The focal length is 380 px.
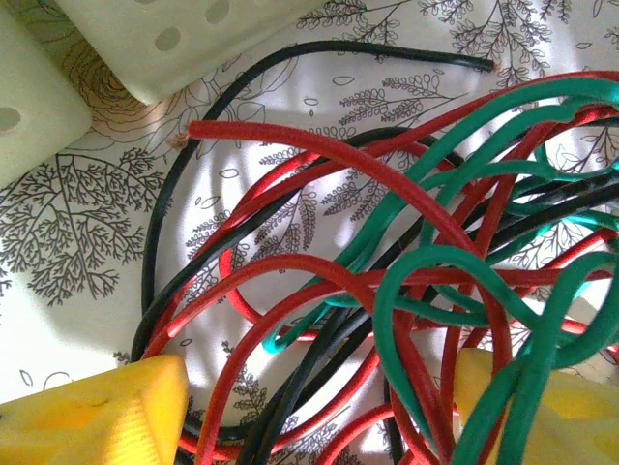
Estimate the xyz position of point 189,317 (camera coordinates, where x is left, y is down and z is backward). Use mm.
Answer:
(31, 21, -94)

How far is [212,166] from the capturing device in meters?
0.11

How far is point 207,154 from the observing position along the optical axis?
11.3 cm

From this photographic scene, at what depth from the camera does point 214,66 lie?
11.3 cm

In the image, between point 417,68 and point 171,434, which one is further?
point 417,68

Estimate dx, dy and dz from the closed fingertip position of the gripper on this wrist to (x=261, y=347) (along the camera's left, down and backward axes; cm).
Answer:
(1.6, -0.4, -0.8)

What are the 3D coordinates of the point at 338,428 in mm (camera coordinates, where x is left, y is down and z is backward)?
(-7, 51, -98)

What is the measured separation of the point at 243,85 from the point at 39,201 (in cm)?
6.8

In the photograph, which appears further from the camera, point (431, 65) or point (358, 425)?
point (431, 65)

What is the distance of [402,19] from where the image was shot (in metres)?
0.13

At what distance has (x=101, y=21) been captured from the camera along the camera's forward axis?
0.08 metres

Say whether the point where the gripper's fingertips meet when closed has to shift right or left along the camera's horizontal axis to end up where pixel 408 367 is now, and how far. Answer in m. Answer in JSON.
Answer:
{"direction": "right", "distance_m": 0.017}

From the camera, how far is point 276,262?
84 mm

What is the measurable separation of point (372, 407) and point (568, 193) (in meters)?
0.08

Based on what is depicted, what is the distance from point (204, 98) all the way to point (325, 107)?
0.04 meters

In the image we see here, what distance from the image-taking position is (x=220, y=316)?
103 millimetres

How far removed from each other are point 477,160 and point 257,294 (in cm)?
6.5

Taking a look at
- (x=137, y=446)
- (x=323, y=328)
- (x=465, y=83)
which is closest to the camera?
(x=137, y=446)

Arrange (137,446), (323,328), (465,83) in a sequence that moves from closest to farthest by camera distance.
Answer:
(137,446) < (323,328) < (465,83)

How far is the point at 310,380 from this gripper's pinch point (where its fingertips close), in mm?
8

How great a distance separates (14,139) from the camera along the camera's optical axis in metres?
0.09

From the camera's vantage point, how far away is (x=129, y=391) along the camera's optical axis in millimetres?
72

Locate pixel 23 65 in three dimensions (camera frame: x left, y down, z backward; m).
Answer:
(0.060, -0.035, -0.077)

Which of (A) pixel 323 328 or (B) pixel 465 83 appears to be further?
(B) pixel 465 83

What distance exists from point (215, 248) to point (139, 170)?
0.04m

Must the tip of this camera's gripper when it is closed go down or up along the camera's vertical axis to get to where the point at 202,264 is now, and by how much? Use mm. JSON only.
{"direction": "up", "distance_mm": 26}

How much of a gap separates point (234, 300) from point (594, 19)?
156mm
